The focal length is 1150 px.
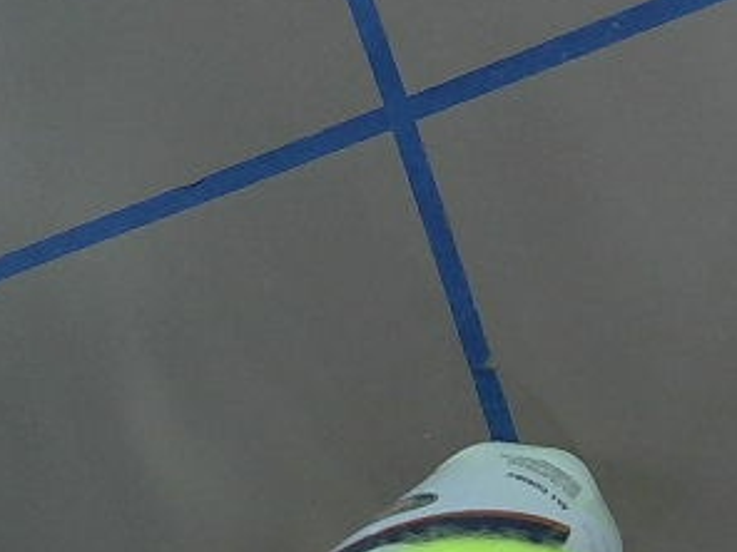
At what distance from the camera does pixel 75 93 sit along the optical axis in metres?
0.50

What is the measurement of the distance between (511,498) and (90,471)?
230mm

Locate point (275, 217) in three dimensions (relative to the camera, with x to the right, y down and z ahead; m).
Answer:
(-0.038, -0.024, 0.468)

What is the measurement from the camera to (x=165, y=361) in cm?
48.8

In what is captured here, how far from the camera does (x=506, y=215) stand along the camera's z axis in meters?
0.43

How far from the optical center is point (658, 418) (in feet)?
1.37

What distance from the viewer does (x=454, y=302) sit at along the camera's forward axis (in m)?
0.44

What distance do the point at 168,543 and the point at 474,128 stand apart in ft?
0.71

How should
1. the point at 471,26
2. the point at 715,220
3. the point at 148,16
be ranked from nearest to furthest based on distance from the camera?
the point at 715,220, the point at 471,26, the point at 148,16

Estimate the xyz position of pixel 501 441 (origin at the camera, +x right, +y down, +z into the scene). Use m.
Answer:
(0.051, 0.063, 0.438)

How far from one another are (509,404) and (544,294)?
0.04 m

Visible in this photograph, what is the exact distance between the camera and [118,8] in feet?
1.60

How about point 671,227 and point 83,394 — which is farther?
point 83,394

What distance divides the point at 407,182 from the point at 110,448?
0.577 ft

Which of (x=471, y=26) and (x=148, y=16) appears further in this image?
(x=148, y=16)

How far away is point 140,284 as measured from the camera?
49.0cm

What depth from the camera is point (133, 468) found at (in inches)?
19.49

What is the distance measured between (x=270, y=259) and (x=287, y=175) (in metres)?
0.04

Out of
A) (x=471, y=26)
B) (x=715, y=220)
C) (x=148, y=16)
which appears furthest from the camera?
(x=148, y=16)

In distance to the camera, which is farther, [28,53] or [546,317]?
[28,53]

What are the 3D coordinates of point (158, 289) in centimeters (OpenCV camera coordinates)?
(-8.9, 0.6, 48.8)

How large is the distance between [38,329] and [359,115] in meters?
0.17

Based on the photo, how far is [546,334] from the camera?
0.43 meters
